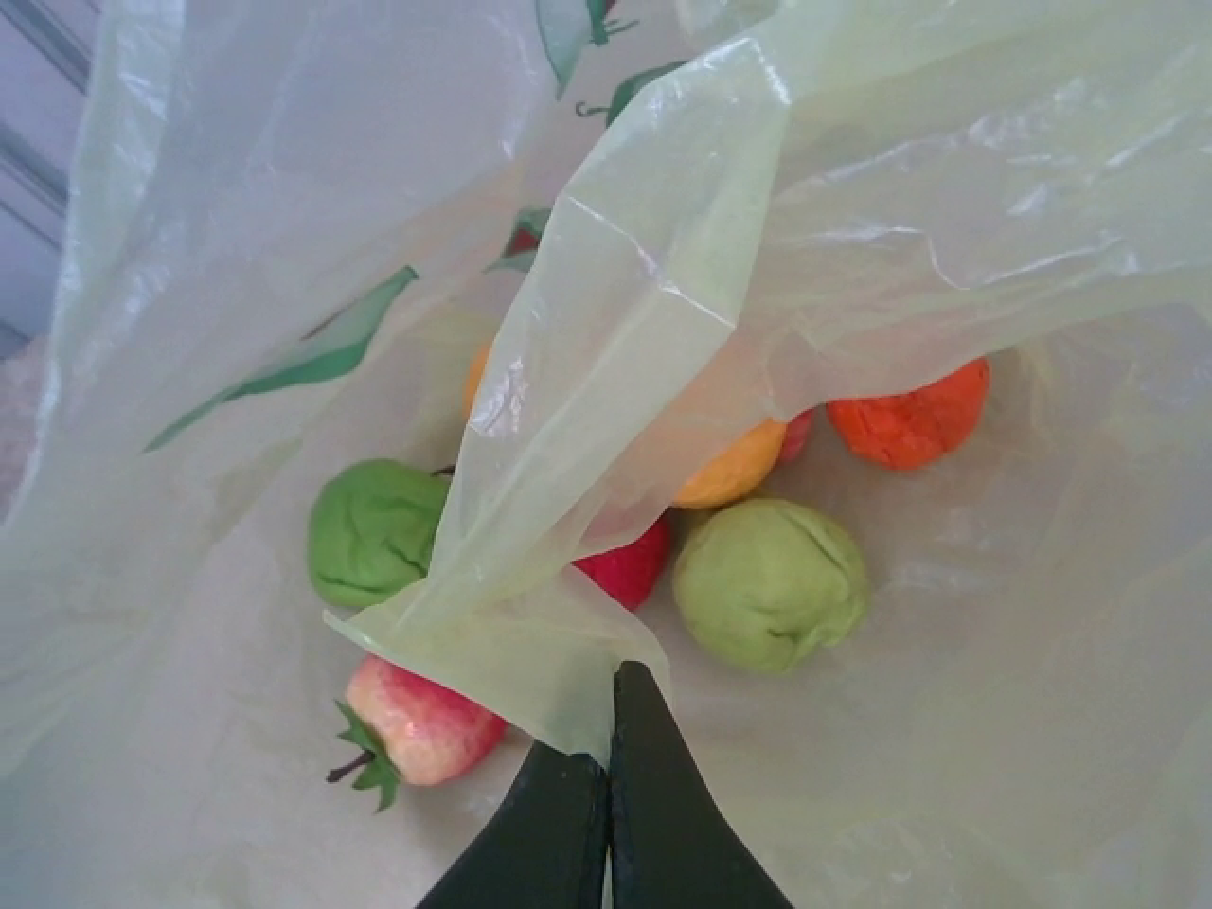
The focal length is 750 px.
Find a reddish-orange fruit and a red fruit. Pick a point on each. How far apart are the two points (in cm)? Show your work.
Reddish-orange fruit: at (913, 421), depth: about 27.1 cm
Red fruit: at (635, 561), depth: about 27.2 cm
Offset across the image: about 11.4 cm
Depth offset = 27.2 - 27.1 = 0.1 cm
Distance = sqrt(offset across the image^2 + depth offset^2) = sqrt(11.4^2 + 0.1^2) = 11.4 cm
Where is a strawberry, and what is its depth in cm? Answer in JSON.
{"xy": [421, 730], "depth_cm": 26.2}
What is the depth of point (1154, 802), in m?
0.24
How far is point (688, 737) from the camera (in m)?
0.28
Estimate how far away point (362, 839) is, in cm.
30.2
